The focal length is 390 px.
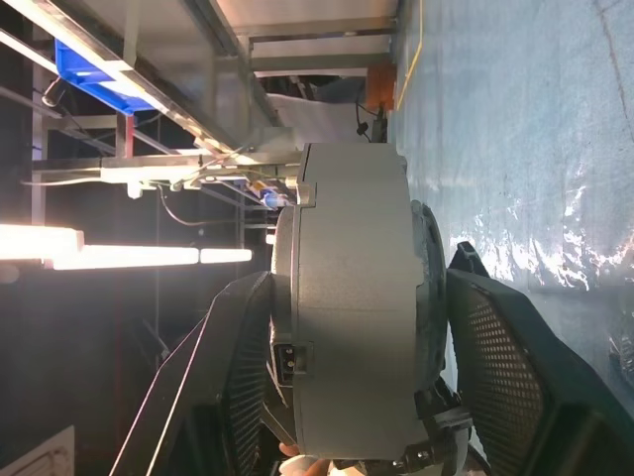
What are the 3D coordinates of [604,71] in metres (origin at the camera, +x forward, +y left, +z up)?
(0.167, -0.126, 0.073)

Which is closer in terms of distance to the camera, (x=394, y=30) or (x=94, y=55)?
(x=94, y=55)

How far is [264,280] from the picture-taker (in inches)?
3.66

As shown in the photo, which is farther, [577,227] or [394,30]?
[394,30]

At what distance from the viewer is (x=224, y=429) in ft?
0.205

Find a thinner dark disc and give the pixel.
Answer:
(428, 289)

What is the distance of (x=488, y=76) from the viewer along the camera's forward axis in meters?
0.314

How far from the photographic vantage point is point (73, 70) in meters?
0.570

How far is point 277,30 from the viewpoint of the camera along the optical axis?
3.024ft

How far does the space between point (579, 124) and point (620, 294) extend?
84mm

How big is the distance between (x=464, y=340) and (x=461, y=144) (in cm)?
34.2

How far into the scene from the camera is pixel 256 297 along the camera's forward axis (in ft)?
0.282

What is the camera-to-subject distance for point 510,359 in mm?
69

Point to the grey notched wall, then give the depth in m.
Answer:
[351,298], 0.087 m

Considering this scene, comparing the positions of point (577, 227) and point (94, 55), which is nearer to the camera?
point (577, 227)

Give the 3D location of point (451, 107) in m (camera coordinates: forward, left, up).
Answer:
(0.428, -0.152, 0.147)

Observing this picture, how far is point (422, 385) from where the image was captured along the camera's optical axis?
0.094 m

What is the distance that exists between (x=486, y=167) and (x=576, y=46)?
0.132 metres

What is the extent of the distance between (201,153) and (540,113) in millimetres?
847
